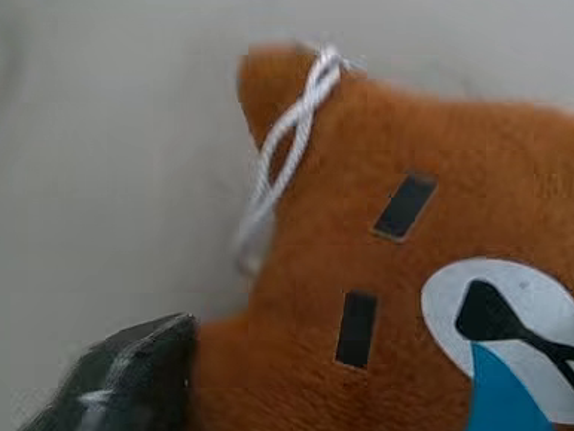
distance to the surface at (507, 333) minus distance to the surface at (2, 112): -5.5 centimeters
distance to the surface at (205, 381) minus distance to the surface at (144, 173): -4.7 centimeters
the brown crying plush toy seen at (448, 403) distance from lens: 8.4 centimeters
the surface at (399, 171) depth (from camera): 10.0 centimeters
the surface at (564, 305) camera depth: 8.9 centimeters
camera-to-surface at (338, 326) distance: 8.9 centimeters
